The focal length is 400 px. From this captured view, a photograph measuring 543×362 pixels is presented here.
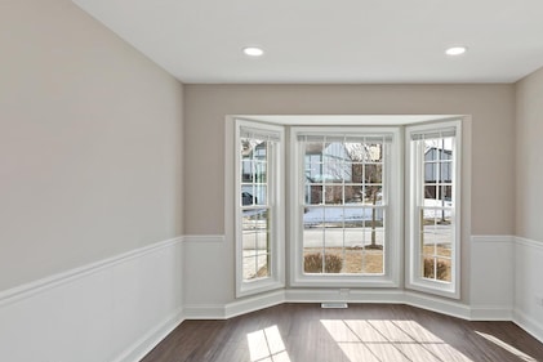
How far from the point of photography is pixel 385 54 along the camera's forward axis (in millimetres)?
3223

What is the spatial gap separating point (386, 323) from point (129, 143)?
2.90 meters

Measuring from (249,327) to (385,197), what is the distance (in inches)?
86.2

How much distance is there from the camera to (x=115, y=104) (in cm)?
305

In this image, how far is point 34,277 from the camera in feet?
7.34

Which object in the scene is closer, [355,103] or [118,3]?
[118,3]

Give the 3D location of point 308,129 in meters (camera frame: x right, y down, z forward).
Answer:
(0.47, -0.62, 4.79)

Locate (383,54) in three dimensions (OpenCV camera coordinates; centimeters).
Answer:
(93, -104, 322)

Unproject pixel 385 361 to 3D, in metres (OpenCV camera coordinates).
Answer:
(0.91, 1.44, 3.05)

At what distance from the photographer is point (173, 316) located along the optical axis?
4047 mm

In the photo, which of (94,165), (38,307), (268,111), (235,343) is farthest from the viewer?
(268,111)

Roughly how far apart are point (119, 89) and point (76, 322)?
163 cm

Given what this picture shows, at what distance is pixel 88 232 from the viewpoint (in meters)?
2.70

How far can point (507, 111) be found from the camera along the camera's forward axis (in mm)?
3929

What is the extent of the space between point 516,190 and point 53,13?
164 inches

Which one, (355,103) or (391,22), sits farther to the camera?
(355,103)

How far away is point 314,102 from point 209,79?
3.56 feet

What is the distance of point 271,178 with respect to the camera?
4800 millimetres

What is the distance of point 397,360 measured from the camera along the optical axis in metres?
3.06

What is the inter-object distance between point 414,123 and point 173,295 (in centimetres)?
321

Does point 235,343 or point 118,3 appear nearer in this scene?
point 118,3

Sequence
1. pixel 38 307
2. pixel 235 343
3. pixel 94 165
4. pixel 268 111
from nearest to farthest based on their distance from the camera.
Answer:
1. pixel 38 307
2. pixel 94 165
3. pixel 235 343
4. pixel 268 111

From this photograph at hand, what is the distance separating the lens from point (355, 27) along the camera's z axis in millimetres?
2721
